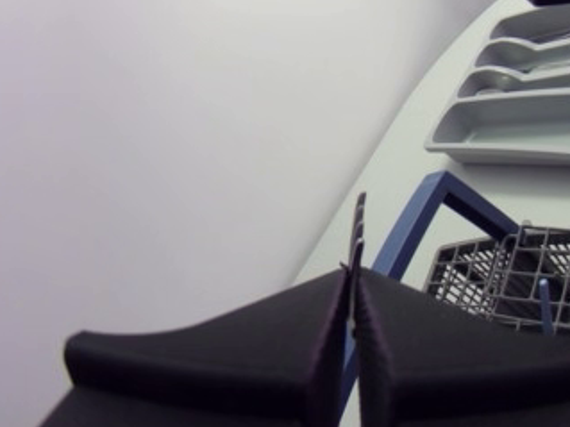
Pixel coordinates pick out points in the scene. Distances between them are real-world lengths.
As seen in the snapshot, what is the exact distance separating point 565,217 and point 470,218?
0.189m

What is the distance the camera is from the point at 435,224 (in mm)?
519

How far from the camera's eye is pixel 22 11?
1.872 ft

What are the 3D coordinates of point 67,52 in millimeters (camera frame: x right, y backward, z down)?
(-406, -616, -272)

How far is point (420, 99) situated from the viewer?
0.765m

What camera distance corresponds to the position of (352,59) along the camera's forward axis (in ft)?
2.626

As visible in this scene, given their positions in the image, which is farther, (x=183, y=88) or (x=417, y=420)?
(x=183, y=88)

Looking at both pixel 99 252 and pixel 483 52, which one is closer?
pixel 483 52

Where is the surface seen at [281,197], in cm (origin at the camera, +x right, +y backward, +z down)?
(-0.7, -77.9, -3.1)

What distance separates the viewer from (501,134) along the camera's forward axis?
492 millimetres

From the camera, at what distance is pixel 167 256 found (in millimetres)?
717

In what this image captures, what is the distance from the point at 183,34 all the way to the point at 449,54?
0.558 m

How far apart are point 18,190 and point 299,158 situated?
1.776ft

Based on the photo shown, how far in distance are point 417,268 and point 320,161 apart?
35.9 centimetres

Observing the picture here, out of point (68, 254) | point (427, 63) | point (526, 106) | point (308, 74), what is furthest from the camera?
point (427, 63)

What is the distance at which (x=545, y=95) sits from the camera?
38.2 centimetres

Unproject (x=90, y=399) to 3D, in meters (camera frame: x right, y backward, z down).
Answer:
(-0.025, -0.043, 0.024)

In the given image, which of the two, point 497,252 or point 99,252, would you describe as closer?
point 497,252

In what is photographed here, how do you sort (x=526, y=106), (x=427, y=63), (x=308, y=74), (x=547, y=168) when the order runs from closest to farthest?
(x=547, y=168) → (x=526, y=106) → (x=308, y=74) → (x=427, y=63)

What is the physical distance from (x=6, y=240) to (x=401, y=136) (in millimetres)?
775

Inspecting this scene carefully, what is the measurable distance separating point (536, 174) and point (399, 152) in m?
0.334

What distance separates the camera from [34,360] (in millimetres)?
639

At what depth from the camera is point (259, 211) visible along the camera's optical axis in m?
0.768
